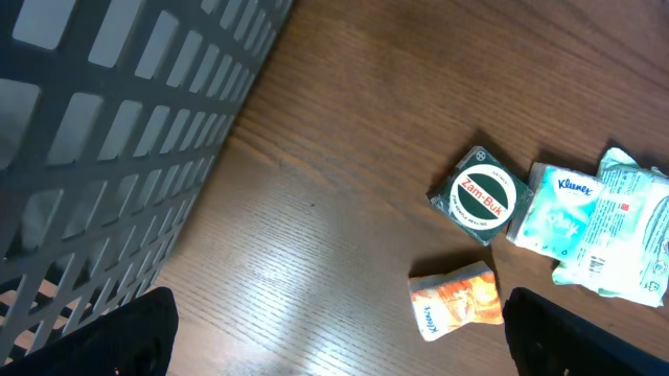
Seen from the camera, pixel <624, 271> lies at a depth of twenty-eight centimetres.
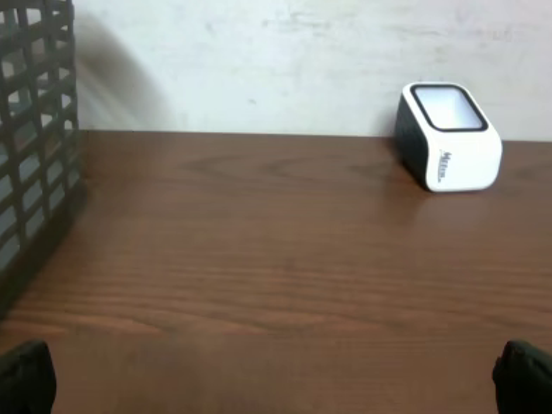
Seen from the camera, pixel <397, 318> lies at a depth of thirty-four centimetres.
